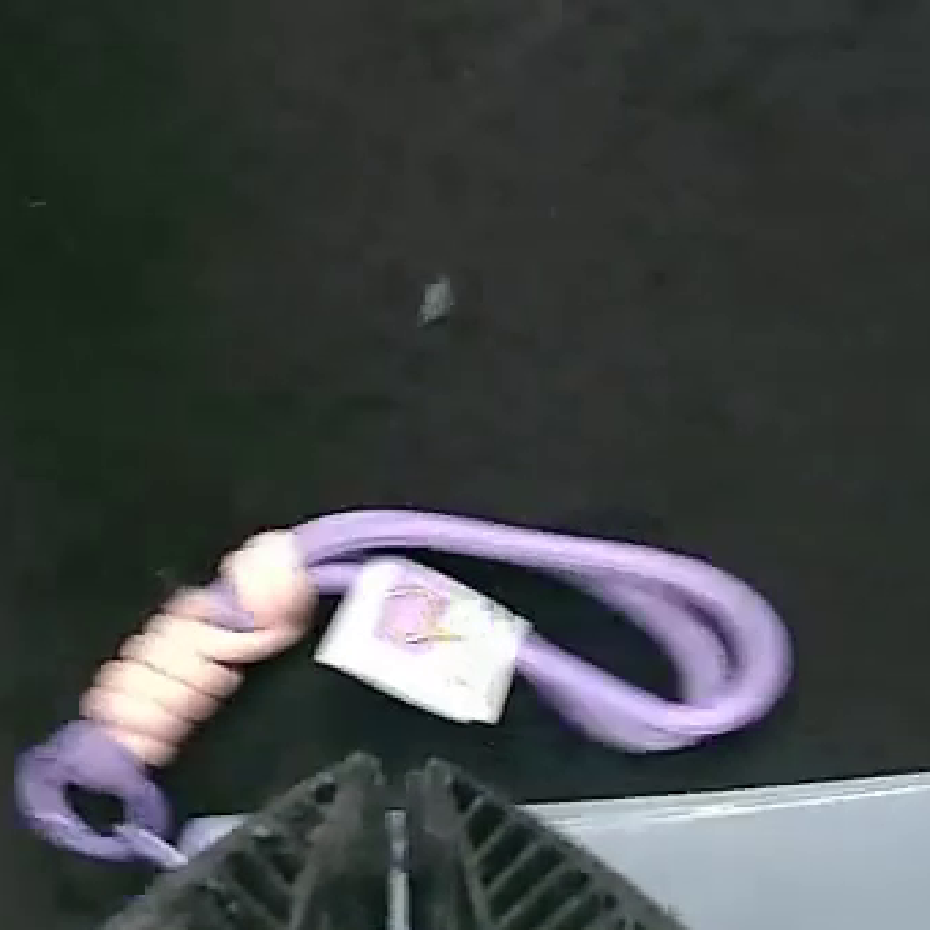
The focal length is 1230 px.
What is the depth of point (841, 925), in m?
0.231
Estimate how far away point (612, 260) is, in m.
0.254
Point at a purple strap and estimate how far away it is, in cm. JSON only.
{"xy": [721, 634], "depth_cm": 24.0}
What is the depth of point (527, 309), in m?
0.251
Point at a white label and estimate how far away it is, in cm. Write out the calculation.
Position in the image: (424, 639)
Opposite edges: (340, 603), (511, 676)
Apparent span = √((511 - 340)² + (676 - 603)²) = 186 px
Real span ≈ 3.4 cm
Depth = focal length × real span / apparent span = 1230 × 3.4 / 186 = 22.5 cm
